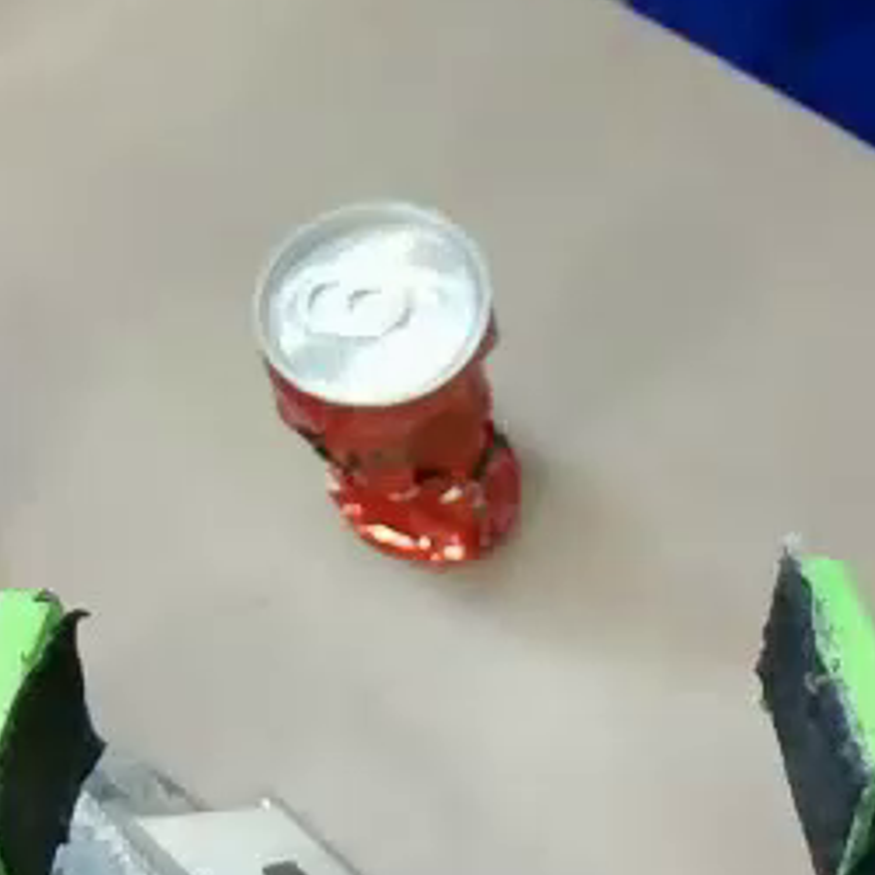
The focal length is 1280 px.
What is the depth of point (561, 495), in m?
0.379
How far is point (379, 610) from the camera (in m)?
0.368
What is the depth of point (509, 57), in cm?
47.4
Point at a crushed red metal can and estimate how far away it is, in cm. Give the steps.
Position in the image: (376, 330)
Opposite edges: (276, 405), (484, 373)
Apparent size = √((484 - 276)² + (405 - 373)²) = 210 px
Actual size ≈ 4.6 cm
Depth = focal length · actual size / apparent size = 1280 · 4.6 / 210 = 28.0 cm
